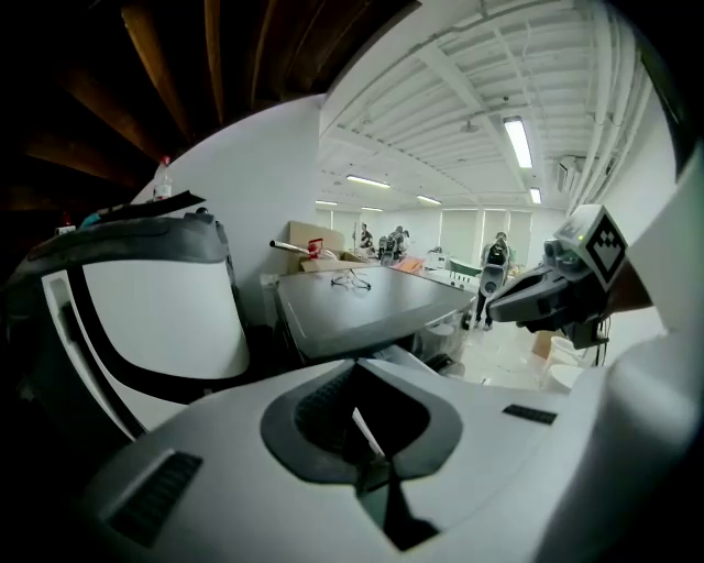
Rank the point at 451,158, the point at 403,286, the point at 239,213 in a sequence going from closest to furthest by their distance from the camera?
the point at 403,286 → the point at 239,213 → the point at 451,158

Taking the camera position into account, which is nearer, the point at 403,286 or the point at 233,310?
the point at 233,310

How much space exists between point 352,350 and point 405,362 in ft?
0.39

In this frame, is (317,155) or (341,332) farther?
(317,155)

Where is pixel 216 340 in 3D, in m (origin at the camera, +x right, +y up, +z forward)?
(-0.294, -0.132, 0.285)

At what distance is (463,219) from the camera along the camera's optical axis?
5.28 meters

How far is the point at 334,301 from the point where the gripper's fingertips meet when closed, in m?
0.32

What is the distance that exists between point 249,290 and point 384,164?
3.73 meters

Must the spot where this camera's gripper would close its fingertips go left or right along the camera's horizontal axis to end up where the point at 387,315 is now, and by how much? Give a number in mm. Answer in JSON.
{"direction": "right", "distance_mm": 71}

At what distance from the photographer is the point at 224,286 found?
0.36 meters

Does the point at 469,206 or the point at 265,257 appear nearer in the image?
the point at 265,257

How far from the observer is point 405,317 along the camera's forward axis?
349 millimetres

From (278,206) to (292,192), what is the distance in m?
0.19

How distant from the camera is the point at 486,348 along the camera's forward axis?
1.89 meters

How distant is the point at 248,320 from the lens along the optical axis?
1485mm

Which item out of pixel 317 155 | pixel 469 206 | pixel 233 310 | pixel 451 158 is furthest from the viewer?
pixel 469 206

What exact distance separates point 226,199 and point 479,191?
591.5 cm

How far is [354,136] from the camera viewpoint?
7.292ft

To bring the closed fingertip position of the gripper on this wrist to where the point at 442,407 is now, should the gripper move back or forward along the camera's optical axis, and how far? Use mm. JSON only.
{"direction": "back", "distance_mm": 64}

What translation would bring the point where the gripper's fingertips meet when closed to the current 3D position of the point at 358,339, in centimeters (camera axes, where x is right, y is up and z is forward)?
(0.1, -4.8, 16.0)

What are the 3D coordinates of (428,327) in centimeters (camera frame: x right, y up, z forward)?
(15.8, -10.0, 31.9)

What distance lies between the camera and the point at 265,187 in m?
1.28

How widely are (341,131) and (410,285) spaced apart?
2804 mm

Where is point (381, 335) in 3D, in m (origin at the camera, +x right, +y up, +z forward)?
(0.050, -0.100, 0.279)

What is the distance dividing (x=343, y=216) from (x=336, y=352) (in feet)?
20.02

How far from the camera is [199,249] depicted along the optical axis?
0.26 m

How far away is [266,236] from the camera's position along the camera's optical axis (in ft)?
4.68
